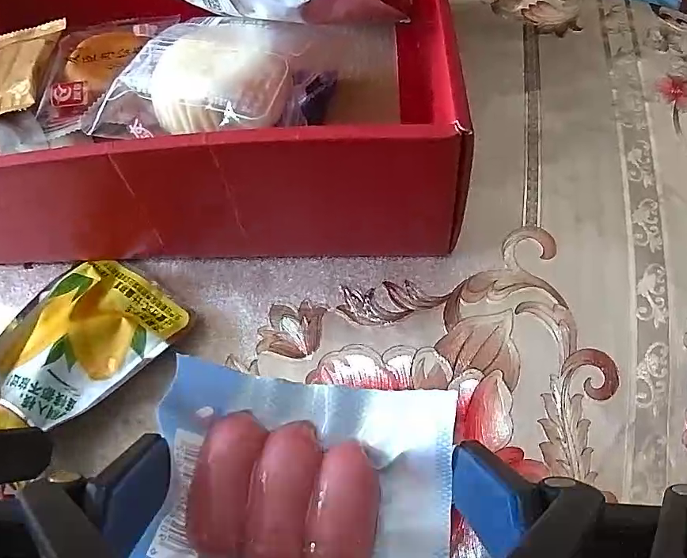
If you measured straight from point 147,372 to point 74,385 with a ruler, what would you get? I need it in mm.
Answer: 29 mm
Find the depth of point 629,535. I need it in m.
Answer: 0.079 m
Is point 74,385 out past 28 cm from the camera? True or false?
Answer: false
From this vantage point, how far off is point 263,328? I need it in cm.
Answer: 21.9 cm
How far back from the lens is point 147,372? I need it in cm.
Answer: 21.2 cm
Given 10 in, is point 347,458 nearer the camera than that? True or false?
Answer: true
